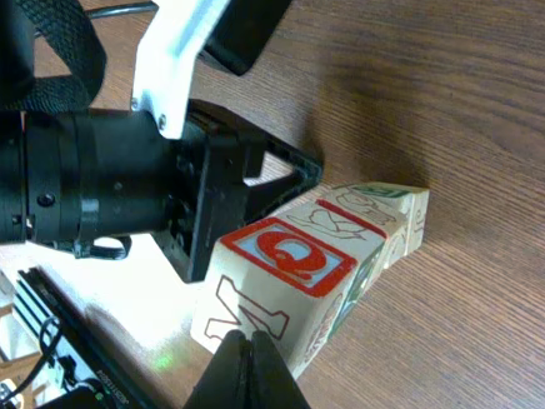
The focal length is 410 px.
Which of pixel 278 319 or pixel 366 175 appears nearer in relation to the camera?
pixel 278 319

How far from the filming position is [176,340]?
337 mm

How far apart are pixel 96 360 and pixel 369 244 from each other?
35.2 cm

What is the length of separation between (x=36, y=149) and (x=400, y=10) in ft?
0.601

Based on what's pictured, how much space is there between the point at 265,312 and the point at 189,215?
0.074 metres

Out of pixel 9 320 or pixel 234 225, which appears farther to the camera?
pixel 9 320

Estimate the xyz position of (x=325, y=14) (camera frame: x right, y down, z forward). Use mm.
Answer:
(30, -108, 232)

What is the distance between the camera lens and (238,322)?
0.101 meters

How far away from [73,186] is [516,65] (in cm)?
19.6

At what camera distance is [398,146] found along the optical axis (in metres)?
0.219

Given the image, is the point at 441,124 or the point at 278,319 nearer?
the point at 278,319

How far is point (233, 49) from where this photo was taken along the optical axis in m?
0.157

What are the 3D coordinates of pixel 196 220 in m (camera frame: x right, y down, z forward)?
(-0.030, 0.006, 0.156)

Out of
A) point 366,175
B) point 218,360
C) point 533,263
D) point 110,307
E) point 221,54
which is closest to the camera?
point 218,360

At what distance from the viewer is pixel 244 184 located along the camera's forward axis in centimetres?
16.4

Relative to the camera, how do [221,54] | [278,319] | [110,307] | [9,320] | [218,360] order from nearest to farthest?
[218,360], [278,319], [221,54], [110,307], [9,320]

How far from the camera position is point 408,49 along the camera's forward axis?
210 millimetres

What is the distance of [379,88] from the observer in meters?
0.221

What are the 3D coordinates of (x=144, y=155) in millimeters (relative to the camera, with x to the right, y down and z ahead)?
(-52, -20, 163)

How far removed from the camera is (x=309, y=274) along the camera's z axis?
103 mm

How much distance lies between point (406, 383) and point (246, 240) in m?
0.174

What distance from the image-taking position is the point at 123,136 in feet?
0.526
